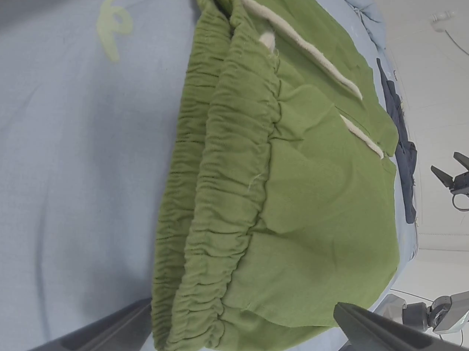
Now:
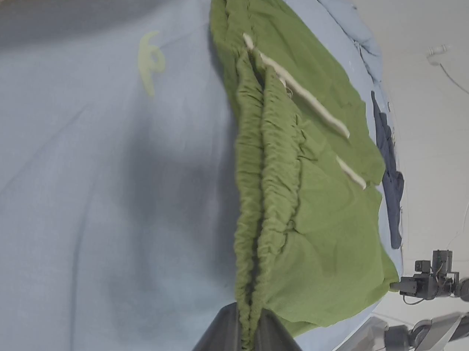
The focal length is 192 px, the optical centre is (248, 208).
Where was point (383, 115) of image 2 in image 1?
[391, 83]
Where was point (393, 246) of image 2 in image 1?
[408, 221]
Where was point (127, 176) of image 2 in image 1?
[88, 160]
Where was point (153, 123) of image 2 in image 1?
[117, 92]
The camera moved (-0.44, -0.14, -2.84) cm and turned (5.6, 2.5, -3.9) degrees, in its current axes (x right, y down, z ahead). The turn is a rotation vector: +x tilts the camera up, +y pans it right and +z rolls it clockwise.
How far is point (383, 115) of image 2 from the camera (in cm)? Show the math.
Match in image 1: (391, 83)
Lens distortion: too large to triangulate
Depth ≈ 65.1 cm
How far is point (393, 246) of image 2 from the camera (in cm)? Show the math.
Match in image 1: (408, 221)
Lens distortion: too large to triangulate
Depth ≈ 61.6 cm
